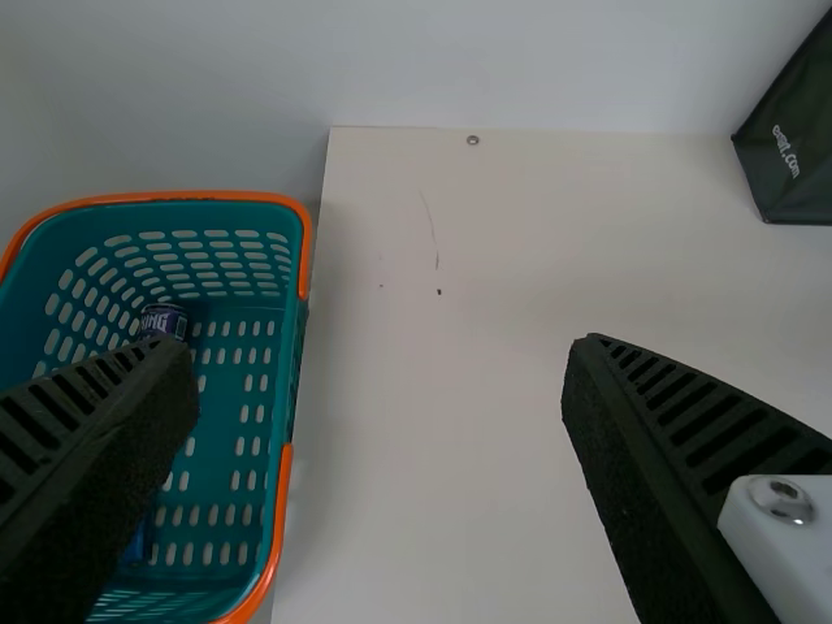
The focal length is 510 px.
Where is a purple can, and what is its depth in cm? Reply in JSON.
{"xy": [160, 317], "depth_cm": 58.8}
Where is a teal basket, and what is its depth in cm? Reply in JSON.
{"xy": [221, 254], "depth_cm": 57.3}
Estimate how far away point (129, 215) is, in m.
0.505
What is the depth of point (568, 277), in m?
0.513
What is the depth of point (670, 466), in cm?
7.6
